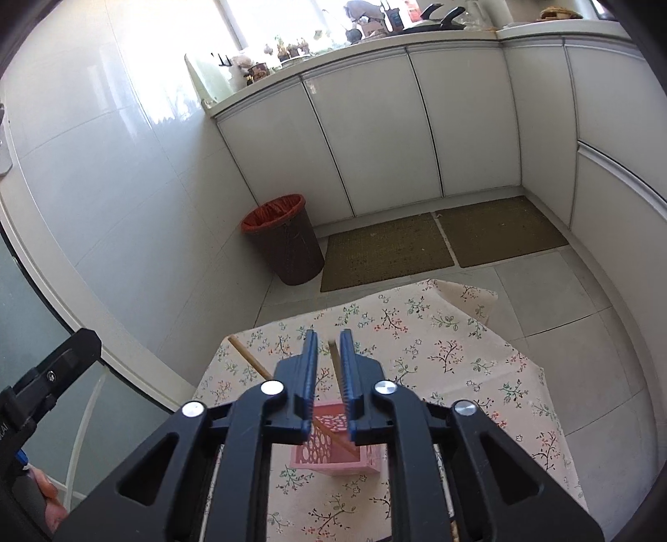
> how far apart the red-rimmed bin near x=281, y=230 and the pink basket near x=320, y=456
[cm]
Somewhere around 73.0 cm.
> Length of the red-rimmed bin (longest side)? [cm]
I'd put the red-rimmed bin at 36.6 cm.
> Tell me the width of the red-rimmed bin in the real world. [cm]
I'd say 21.8 cm.
> Of the two, the red-rimmed bin and the pink basket, which is closest to the camera?
That would be the pink basket.
